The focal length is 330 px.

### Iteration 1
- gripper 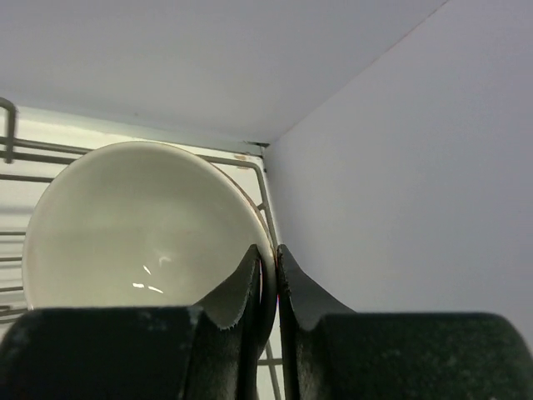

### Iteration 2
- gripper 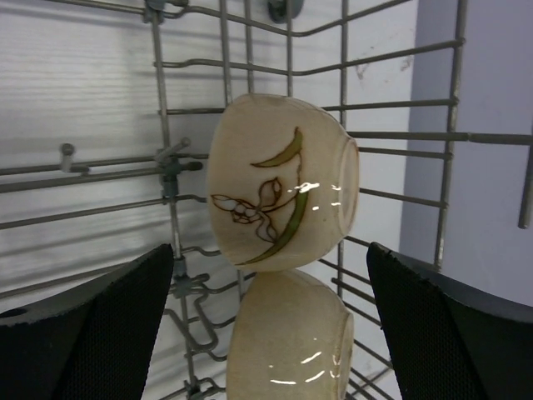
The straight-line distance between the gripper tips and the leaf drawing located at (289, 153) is forty-nine millimetres.
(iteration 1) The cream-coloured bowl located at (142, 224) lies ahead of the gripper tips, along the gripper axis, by twenty millimetres.
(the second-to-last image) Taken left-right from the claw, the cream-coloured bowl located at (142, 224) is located sixty-seven millimetres to the left.
